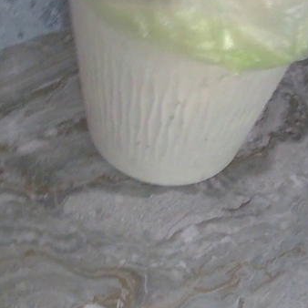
The z-distance from the camera to the bin @ (169, 115) is thirty-two centimetres.
In camera coordinates, point (162, 222) has a depth of forty-two centimetres.
Between point (24, 254) and point (295, 146), the lens is nearest to point (24, 254).
As for point (92, 246) and point (254, 8), the farther away is point (92, 246).
Of point (306, 104) and point (140, 270), the one farther from the camera is point (306, 104).
